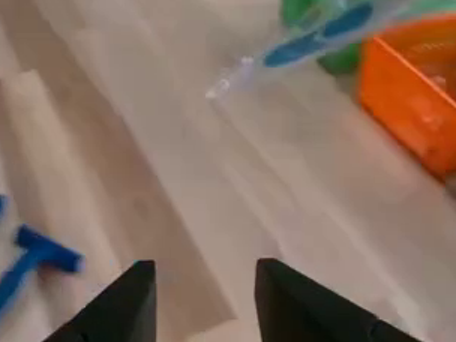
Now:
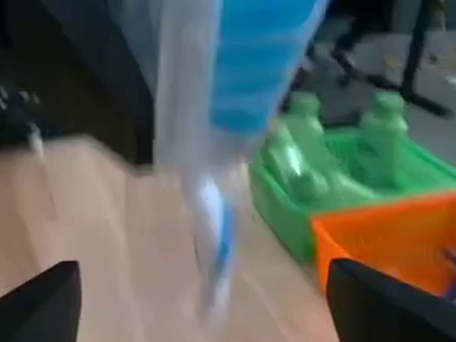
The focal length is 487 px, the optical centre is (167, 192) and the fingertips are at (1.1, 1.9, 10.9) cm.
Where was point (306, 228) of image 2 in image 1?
[350, 37]
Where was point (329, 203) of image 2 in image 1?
[375, 10]
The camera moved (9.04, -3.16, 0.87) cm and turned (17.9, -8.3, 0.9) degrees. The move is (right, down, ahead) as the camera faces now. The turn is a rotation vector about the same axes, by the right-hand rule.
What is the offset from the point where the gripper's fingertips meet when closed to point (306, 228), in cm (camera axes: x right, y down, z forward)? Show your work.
Match in image 1: (350, 37)
Lens distortion: small
Without the rotation = (350, 37) rotated by (-17.9, 8.3, -0.9) degrees = (423, 186)
Parallax in x = 423 - 306 = 117 px
Pixels from centre = 423 - 167 = 256 px
Depth = (focal length * move right - pixels from centre * move ahead) / parallax = (487 * 9.04 - 256 * 0.87) / 117 = (4402.48 - 222.72) / 117 = 4179.76 / 117 = 35.7 cm
Right of the camera = (x - centre x) * depth / focal length = (306 - 167) * 35.7 / 487 = 10.2 cm
Down from the camera = (y - centre y) * depth / focal length = (228 - 192) * 35.7 / 487 = 2.6 cm
Offset = (right, down, depth) - fingertips = (10.2, 2.6, 35.7) - (1.1, 1.9, 10.9) = (9.1, 0.7, 24.8) cm
Between the fingers? no
